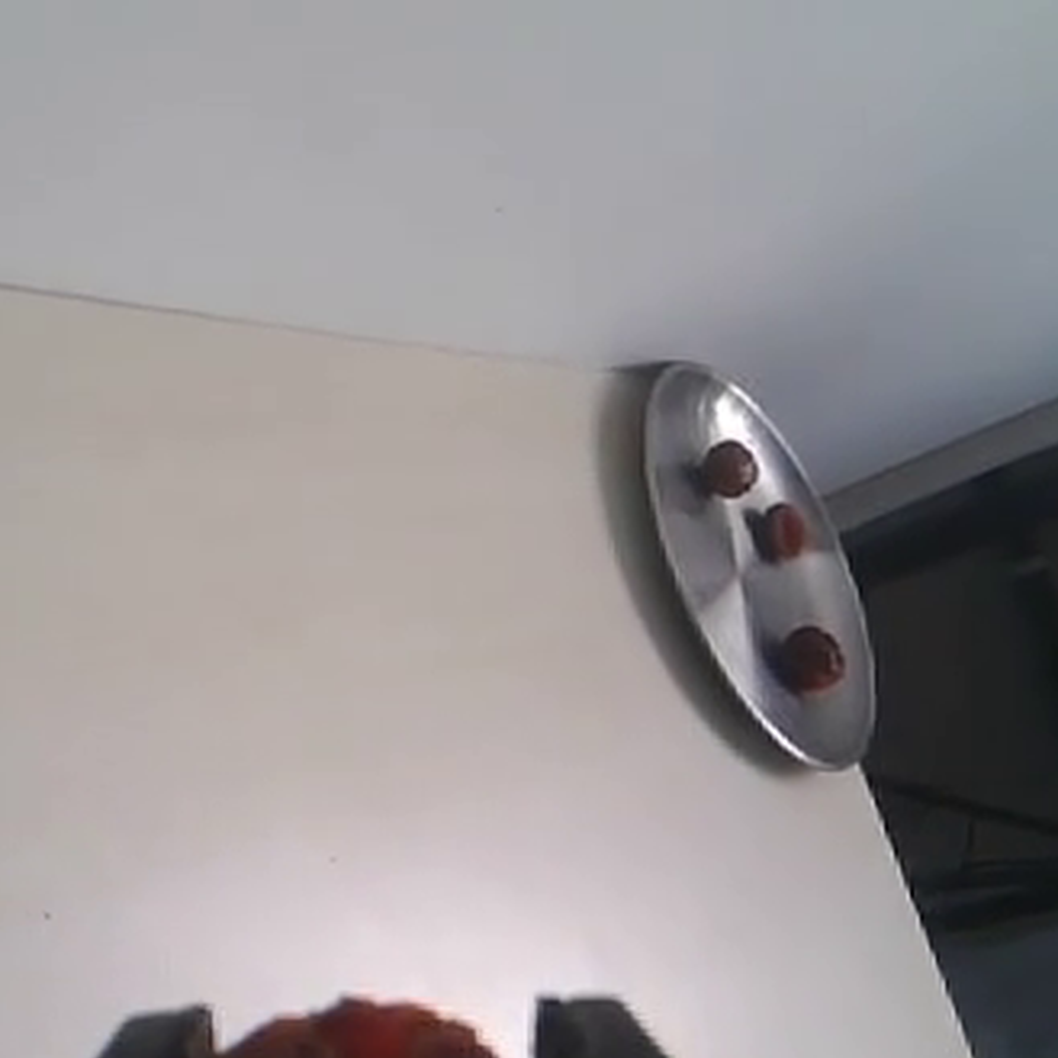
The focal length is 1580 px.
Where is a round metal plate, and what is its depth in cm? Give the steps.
Pixel: (744, 596)
Edges: (681, 365), (836, 767)
Size in pixels = sqrt((836 - 681)^2 + (767 - 365)^2) = 431 px
Physical size ≈ 20.8 cm
Distance = focal length * physical size / size in pixels = 1580 * 20.8 / 431 = 76.3 cm
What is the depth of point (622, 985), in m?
0.56
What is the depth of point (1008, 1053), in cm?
224.0
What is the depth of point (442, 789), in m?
0.51
